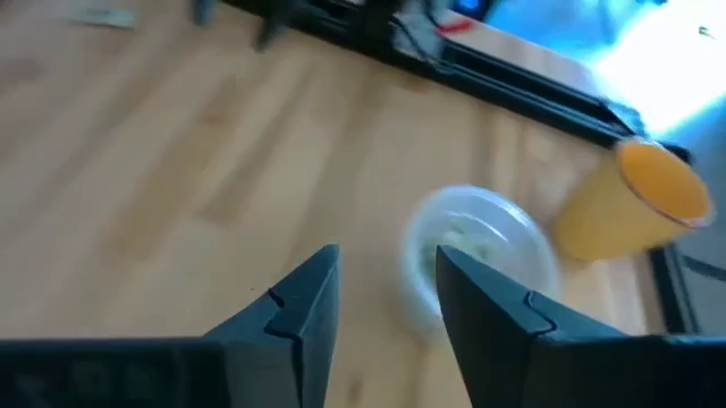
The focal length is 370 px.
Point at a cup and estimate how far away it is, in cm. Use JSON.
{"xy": [639, 202], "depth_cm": 28.2}
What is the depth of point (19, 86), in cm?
31.8
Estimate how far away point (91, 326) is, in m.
0.238
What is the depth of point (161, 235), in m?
0.280
